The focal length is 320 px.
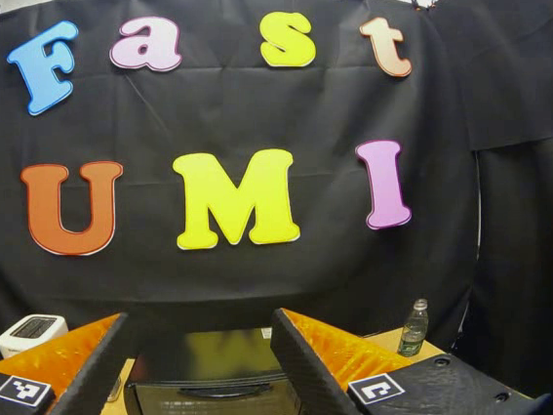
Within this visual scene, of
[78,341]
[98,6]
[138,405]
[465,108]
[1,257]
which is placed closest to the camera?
[78,341]

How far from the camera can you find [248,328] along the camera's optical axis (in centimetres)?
79.1

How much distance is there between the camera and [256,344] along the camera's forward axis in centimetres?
52.0

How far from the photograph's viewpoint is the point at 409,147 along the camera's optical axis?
919 millimetres

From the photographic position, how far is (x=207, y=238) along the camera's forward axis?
0.808 m

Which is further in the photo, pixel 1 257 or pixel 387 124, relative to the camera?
pixel 387 124

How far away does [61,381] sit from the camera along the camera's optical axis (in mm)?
68

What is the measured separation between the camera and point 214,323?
773 millimetres

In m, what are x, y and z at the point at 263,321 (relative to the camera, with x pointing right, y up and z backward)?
(-0.020, -0.354, -0.803)

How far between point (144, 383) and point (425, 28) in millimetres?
1490

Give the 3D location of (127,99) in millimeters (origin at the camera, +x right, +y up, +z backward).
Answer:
(-420, 356, -771)

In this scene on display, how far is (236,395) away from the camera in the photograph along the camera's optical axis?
1.212 ft

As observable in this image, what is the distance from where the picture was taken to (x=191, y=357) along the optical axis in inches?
18.17

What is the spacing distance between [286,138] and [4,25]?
44.21 inches

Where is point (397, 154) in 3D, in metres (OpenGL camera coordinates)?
(0.386, 0.174, -0.913)

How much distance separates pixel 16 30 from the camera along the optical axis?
616 millimetres

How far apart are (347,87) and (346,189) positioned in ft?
1.199

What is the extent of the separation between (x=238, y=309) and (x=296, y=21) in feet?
3.421

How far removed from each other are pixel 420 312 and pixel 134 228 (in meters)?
0.733

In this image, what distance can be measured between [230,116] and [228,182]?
0.722ft

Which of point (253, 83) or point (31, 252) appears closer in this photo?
point (31, 252)

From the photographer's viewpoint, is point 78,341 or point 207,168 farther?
point 207,168

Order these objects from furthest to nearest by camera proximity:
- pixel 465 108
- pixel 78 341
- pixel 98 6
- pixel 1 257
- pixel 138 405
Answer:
pixel 465 108, pixel 98 6, pixel 1 257, pixel 138 405, pixel 78 341
